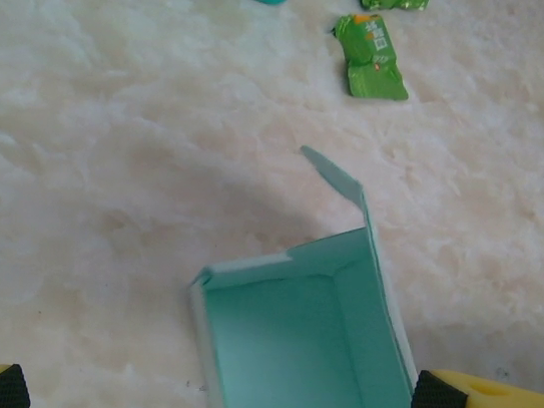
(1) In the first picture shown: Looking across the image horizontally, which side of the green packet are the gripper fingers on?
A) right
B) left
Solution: B
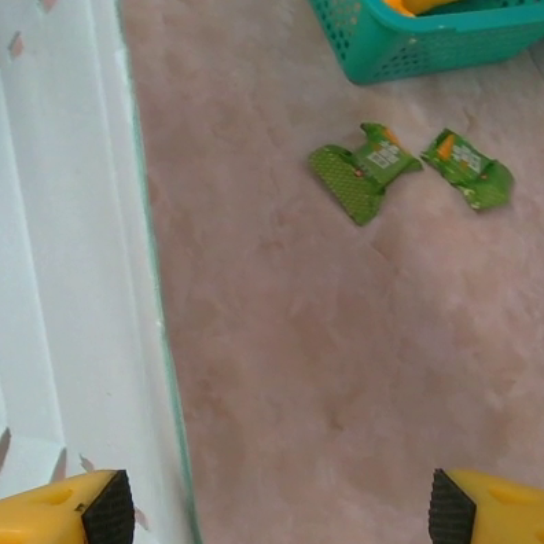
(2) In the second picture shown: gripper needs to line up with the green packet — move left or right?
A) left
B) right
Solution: B
